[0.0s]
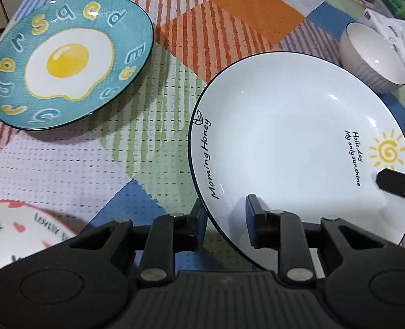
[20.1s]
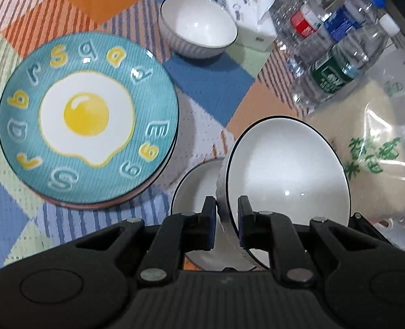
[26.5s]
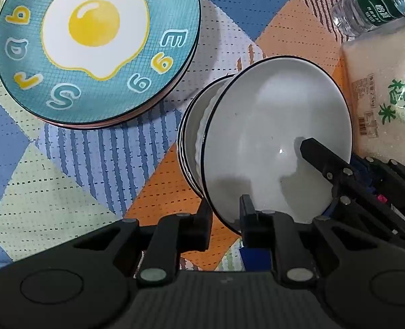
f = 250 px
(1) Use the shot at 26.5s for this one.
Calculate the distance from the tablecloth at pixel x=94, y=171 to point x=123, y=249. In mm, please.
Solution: 177 mm
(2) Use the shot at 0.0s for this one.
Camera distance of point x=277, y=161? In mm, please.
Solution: 187 mm
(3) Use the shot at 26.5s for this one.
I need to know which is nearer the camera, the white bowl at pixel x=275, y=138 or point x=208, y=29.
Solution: The white bowl at pixel x=275, y=138
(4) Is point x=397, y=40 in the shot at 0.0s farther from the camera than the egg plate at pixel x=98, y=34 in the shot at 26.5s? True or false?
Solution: True
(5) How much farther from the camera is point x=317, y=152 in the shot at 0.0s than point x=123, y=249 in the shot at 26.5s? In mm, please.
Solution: 117 mm
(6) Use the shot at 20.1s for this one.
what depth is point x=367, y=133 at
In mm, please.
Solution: 279 mm
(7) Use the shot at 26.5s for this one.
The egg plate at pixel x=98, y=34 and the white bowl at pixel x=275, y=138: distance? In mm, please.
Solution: 187 mm
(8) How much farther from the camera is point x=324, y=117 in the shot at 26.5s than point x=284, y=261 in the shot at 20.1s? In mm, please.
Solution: 108 mm
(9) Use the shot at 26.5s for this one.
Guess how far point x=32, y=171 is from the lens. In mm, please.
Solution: 211 mm
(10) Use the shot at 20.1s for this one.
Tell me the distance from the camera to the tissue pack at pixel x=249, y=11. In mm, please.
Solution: 369 mm
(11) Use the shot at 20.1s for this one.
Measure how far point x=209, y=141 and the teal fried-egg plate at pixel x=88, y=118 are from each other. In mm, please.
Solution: 157 mm
